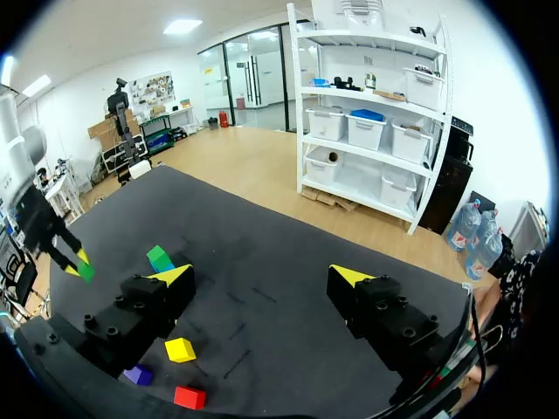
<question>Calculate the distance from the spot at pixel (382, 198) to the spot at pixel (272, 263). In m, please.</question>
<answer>1.29</answer>
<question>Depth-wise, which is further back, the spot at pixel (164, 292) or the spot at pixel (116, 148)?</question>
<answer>spot at pixel (116, 148)</answer>
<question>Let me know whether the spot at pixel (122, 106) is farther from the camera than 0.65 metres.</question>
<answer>Yep.</answer>
